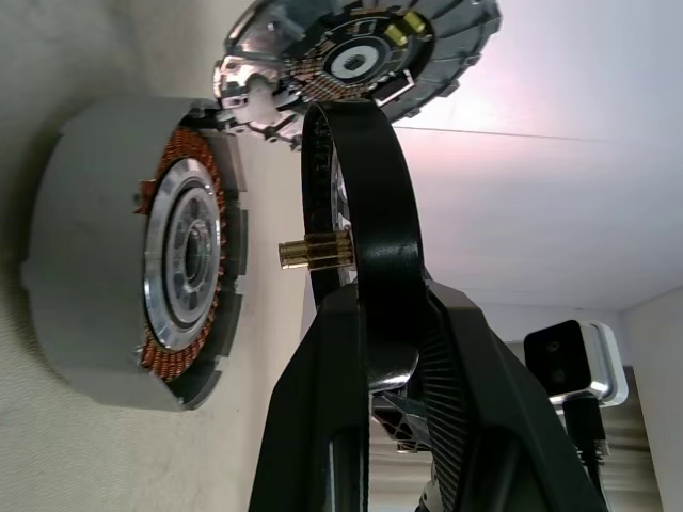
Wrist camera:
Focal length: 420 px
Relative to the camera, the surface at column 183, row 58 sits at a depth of 17 cm.
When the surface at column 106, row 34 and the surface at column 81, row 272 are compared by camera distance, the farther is the surface at column 106, row 34.
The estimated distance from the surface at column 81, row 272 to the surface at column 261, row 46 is 7 cm.
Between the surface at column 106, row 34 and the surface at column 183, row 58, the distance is 5 cm.
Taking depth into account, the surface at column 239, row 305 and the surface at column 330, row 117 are 10 cm apart.
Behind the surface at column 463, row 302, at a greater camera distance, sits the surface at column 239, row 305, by 10 cm.
